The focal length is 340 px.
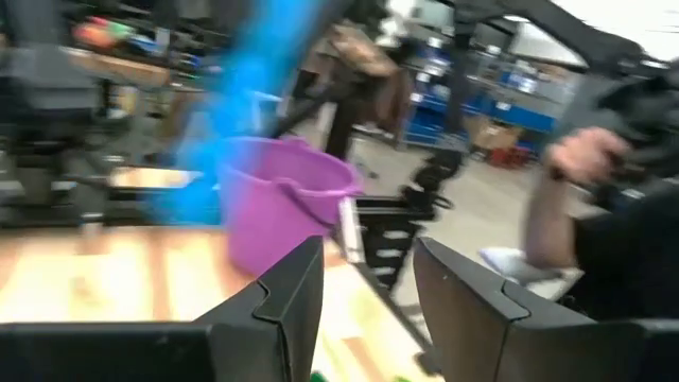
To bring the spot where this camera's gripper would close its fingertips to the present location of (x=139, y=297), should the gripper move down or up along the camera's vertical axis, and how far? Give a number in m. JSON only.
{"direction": "down", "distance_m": 0.082}

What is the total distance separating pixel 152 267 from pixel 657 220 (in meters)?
0.809

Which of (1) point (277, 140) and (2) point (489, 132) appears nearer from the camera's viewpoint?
(1) point (277, 140)

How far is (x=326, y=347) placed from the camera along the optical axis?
338 mm

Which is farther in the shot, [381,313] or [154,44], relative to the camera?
[154,44]

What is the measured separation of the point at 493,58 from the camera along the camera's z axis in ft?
16.621

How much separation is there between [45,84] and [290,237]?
0.916 ft

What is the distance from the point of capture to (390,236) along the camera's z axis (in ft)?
2.175

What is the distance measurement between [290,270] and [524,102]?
6.115 meters

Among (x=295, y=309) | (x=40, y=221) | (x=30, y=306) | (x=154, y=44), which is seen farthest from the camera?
(x=154, y=44)

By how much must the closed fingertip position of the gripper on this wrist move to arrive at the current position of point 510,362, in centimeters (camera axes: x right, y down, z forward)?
(1.8, 0.9, -5.2)

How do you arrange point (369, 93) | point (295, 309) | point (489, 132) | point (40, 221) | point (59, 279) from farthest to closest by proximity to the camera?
point (489, 132), point (369, 93), point (40, 221), point (59, 279), point (295, 309)

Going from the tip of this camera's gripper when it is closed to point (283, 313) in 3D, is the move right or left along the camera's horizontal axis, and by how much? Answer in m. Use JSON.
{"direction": "left", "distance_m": 0.020}

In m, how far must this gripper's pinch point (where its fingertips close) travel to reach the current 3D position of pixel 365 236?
0.530

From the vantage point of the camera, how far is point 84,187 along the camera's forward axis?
0.415 metres

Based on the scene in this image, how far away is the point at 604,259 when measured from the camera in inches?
26.96

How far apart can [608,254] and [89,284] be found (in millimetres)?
849

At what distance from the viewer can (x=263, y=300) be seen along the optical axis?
65 millimetres

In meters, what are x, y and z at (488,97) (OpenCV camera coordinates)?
(2.277, -1.507, 5.296)

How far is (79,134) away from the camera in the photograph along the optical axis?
1.225ft

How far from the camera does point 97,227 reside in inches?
15.48

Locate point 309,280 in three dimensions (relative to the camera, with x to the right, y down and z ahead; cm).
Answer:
(-0.7, 2.0, 7.8)

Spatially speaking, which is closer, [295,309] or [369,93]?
[295,309]

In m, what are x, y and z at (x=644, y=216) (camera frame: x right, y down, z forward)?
(0.560, 0.042, 0.627)

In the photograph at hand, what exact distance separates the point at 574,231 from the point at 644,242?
0.386 feet

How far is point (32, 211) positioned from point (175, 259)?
158 millimetres

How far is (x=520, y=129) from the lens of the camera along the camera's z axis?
552.1cm
